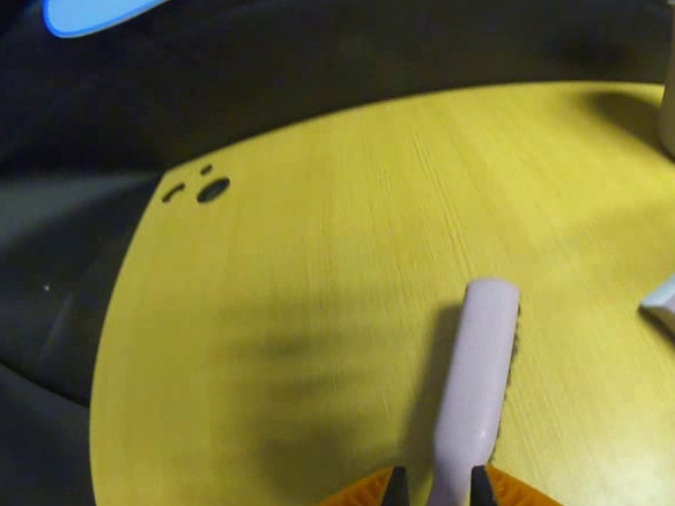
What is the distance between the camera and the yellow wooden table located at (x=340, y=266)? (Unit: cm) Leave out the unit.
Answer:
30.7
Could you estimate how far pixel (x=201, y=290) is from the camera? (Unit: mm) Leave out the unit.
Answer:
357
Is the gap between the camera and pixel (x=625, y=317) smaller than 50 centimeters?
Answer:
yes
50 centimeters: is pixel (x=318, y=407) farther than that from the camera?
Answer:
no
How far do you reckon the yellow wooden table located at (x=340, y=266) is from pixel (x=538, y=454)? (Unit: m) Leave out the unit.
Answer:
0.220
